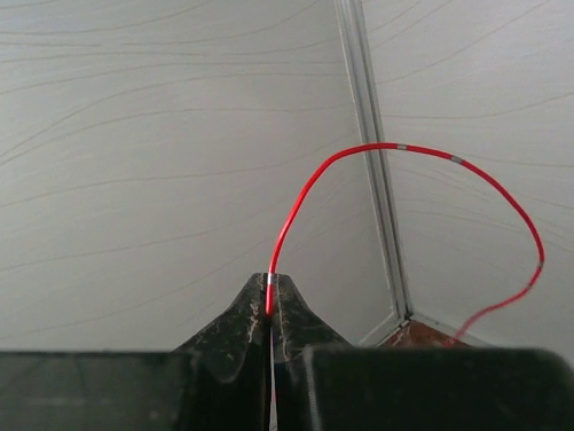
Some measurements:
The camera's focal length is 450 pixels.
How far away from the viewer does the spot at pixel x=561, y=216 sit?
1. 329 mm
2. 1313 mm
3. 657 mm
3
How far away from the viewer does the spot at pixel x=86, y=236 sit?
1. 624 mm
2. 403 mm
1
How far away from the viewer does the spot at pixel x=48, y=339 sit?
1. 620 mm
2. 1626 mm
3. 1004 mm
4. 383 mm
1
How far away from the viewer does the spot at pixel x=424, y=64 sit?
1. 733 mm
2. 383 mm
1
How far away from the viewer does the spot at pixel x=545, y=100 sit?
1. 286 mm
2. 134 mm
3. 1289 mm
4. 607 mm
4
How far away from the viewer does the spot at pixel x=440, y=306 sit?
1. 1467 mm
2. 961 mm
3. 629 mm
2
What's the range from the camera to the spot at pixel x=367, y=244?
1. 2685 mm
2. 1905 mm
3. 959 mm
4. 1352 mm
3
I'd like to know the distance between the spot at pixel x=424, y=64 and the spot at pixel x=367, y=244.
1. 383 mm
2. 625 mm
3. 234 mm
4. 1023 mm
1
